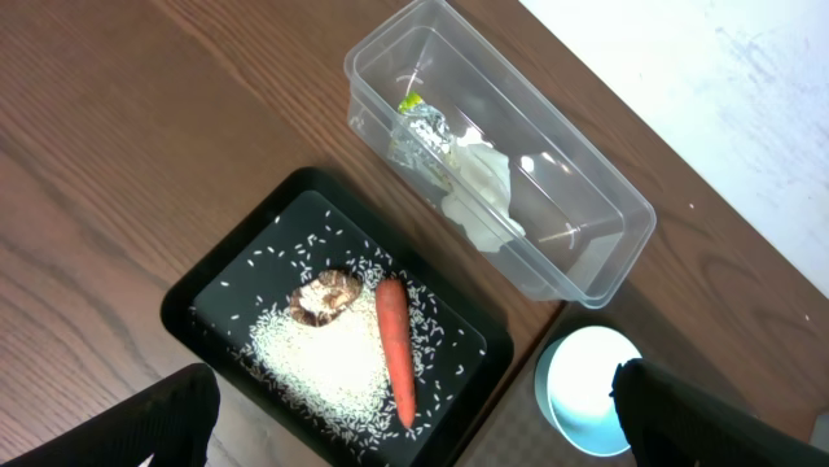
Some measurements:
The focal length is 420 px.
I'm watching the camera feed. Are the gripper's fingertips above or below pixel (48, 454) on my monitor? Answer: Above
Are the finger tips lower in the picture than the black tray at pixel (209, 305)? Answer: Yes
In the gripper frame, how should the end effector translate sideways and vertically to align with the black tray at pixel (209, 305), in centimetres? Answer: 18.4 centimetres left; 14.8 centimetres down
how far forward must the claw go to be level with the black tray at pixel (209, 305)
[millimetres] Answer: Roughly 234 millimetres
